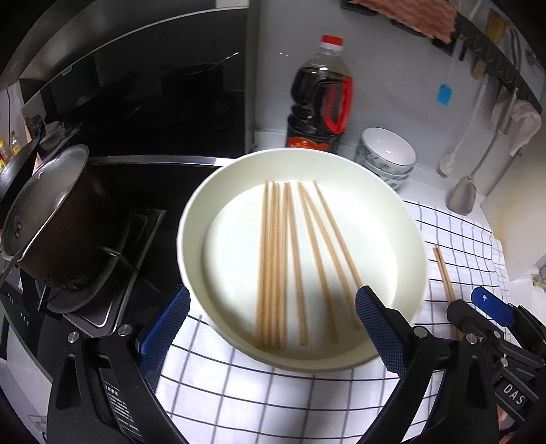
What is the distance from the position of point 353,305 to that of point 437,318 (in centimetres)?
17.2

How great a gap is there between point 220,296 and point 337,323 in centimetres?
13.5

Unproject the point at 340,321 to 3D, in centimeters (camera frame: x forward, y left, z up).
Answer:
(21.2, -7.6, -10.4)

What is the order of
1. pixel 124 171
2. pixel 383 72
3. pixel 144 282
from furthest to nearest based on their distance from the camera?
pixel 124 171 → pixel 383 72 → pixel 144 282

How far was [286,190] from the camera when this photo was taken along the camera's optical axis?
1.047ft

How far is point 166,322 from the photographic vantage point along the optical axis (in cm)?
7.8

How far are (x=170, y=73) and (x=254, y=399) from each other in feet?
1.563

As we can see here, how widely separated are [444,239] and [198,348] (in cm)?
46.3

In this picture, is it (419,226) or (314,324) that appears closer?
(314,324)

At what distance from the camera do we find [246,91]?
284 mm

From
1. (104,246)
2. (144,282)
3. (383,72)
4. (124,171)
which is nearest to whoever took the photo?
(104,246)

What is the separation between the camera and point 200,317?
0.213 meters

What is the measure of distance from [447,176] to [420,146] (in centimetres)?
12.9

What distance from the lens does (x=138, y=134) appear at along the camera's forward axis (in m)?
0.351

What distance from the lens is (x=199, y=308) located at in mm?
155

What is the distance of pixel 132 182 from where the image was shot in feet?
1.178

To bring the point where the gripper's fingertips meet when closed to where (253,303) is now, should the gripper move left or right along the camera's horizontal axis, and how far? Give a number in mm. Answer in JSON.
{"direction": "left", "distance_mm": 21}

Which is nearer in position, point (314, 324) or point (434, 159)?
point (314, 324)

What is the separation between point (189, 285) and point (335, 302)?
0.160m

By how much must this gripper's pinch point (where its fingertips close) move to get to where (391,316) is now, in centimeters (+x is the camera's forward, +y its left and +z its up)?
(-5.4, -5.3, -0.4)

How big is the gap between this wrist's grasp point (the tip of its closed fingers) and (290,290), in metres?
0.107

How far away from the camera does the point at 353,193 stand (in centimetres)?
32.0

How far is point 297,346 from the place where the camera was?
0.192 meters

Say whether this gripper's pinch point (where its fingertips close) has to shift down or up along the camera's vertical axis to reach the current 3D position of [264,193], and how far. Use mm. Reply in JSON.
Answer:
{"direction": "up", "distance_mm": 88}

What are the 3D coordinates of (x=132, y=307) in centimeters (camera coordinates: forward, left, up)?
(21.9, 18.8, -10.5)

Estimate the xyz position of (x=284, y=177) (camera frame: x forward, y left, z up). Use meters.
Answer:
(0.329, -0.018, 0.082)
